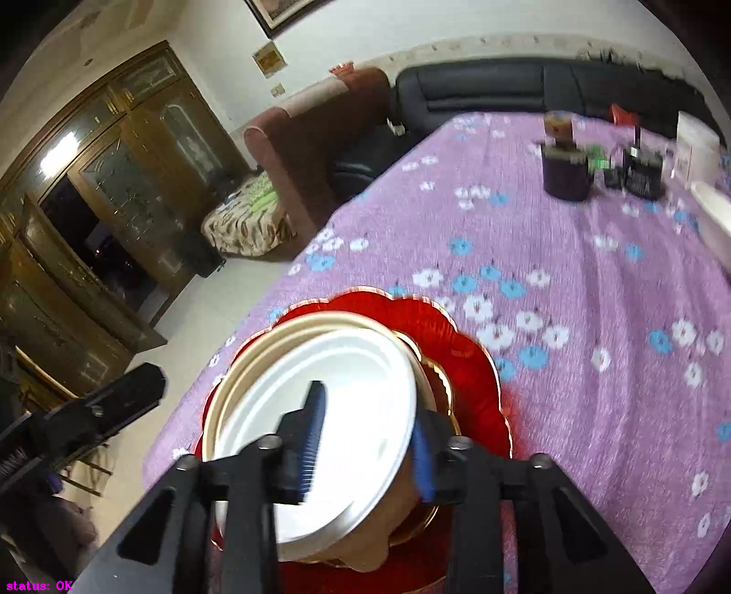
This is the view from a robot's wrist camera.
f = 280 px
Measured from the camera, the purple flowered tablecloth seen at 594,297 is 0.16 metres away.
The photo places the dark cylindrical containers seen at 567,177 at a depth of 0.21 metres.
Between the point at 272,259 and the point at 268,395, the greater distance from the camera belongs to the point at 272,259.
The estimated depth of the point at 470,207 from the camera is 0.28 metres.
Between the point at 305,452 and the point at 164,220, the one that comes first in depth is the point at 305,452.
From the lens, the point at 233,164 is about 2.61 metres away.
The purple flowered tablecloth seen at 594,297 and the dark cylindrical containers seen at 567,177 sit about 0.15 metres from each other.
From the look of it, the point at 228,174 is 2.61 metres from the camera.
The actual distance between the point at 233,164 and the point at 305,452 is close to 3.40 metres.
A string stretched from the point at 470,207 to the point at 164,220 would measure 3.00 metres.
